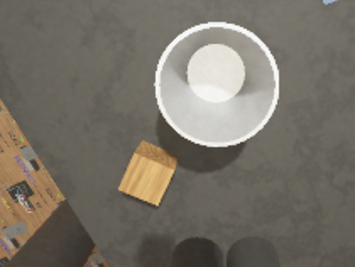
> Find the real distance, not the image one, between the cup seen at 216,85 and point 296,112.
88mm
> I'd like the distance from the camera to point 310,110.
350mm
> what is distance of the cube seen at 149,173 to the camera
340mm
